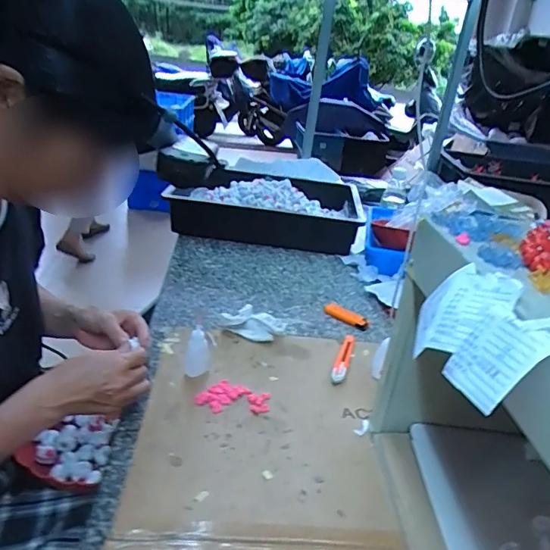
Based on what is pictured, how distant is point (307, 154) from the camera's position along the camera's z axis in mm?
1795

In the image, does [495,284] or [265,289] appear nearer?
[495,284]

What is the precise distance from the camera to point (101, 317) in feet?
2.099

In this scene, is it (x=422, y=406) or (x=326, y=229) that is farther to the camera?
(x=326, y=229)

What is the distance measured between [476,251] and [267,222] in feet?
2.449

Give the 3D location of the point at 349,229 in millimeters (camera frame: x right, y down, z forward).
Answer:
(170, -105, 1085)

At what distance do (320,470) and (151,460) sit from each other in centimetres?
17.9

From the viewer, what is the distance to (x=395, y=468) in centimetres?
52.0

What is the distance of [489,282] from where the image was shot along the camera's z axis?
0.326 meters

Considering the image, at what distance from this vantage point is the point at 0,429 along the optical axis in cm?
48.5

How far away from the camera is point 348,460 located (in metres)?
0.530

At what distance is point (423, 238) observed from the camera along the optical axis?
0.456 m

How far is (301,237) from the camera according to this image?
1.095 metres

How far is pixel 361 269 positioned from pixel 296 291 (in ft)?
0.537

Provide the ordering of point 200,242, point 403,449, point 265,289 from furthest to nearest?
point 200,242
point 265,289
point 403,449

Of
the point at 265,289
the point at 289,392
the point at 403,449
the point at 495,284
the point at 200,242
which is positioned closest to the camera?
the point at 495,284

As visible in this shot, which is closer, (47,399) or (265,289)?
(47,399)

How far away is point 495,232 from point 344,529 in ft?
1.002

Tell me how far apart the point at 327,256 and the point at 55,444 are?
0.661 metres

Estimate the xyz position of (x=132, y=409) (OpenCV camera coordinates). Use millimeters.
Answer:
(-173, 163, 575)

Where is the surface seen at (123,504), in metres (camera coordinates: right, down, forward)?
(-0.146, 0.221, 0.456)

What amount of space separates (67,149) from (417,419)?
20.21 inches

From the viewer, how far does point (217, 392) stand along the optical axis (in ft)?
1.956
